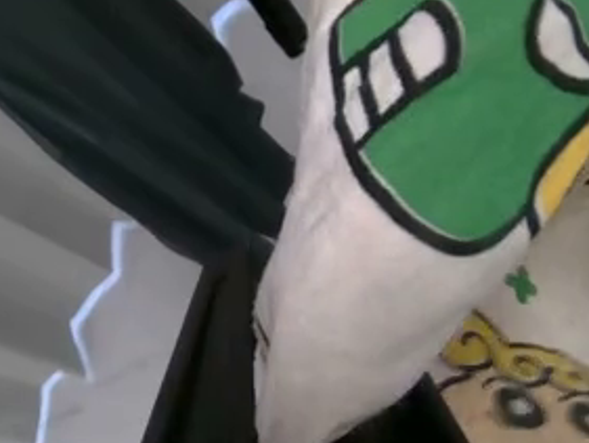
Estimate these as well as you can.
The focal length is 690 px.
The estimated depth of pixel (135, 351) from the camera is one hundred forty-one centimetres.
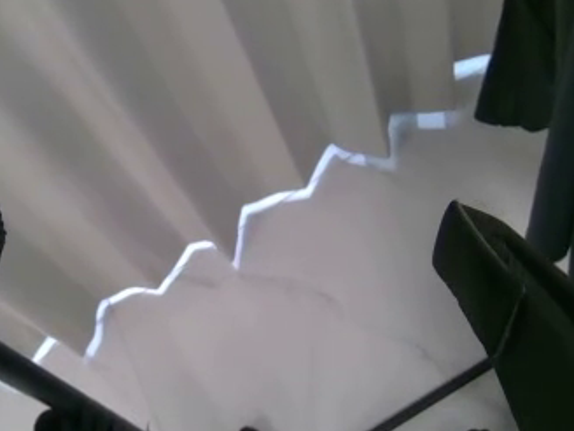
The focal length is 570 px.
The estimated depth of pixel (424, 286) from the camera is one hundred seventeen centimetres.
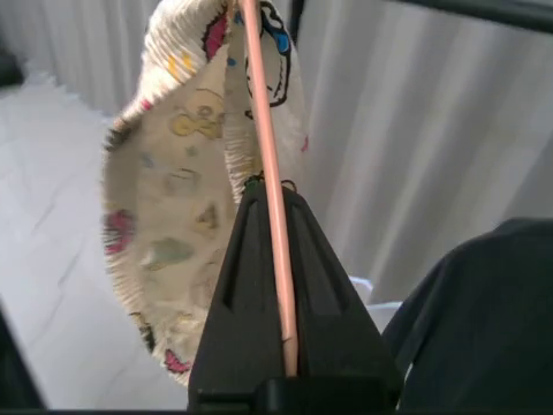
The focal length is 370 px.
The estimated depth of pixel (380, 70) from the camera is one hundred sixteen centimetres.
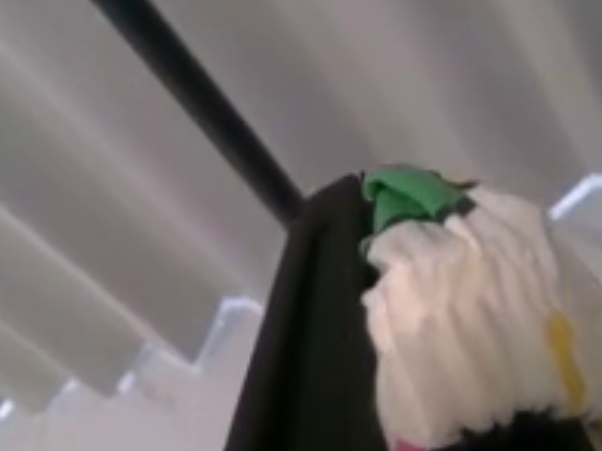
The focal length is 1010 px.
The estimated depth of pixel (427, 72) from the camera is one hundred thirty-two centimetres.
